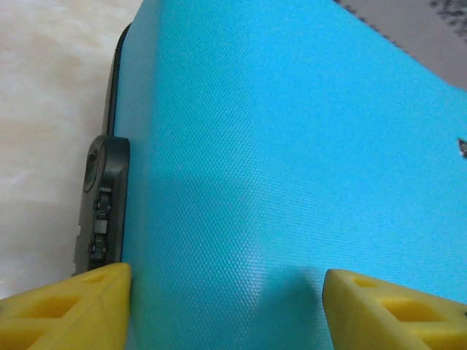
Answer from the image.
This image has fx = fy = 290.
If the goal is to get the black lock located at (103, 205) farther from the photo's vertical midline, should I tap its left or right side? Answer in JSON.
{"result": "right"}

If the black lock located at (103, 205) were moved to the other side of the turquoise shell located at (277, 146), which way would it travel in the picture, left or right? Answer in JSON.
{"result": "right"}

